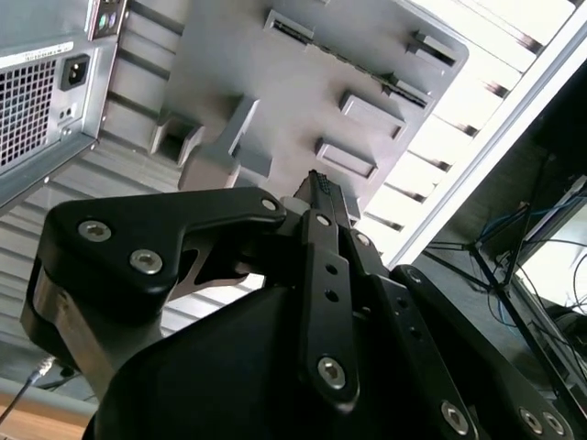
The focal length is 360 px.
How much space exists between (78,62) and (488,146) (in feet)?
1.178

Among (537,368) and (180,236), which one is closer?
(180,236)

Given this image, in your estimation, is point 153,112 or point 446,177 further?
point 446,177

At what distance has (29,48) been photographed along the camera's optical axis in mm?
194

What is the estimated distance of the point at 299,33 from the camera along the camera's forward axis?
26.8 centimetres

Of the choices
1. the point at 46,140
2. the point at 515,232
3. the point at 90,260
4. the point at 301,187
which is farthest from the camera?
the point at 515,232

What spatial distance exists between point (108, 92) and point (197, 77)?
8.6 cm

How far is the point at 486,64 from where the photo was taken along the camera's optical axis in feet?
0.994

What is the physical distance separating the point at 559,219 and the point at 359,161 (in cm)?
107.2

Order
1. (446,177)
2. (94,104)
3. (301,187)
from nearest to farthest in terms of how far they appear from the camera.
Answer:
(301,187)
(94,104)
(446,177)

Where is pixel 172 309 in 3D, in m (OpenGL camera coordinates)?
(-0.155, -0.119, -0.469)

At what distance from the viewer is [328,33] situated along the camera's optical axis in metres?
0.288

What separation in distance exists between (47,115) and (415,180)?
0.322 m

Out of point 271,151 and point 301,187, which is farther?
point 271,151

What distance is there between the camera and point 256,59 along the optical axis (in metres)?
0.301

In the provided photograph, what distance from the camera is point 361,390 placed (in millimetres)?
73

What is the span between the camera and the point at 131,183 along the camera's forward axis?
1.226 ft

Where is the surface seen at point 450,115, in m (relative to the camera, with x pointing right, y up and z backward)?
(0.143, 0.092, -0.327)

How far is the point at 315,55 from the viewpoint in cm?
29.7

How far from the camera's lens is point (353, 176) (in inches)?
13.42

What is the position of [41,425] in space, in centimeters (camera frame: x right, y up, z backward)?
(-58.1, -48.4, -83.3)

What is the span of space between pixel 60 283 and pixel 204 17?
0.274m

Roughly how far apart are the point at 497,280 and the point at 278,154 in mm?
1021
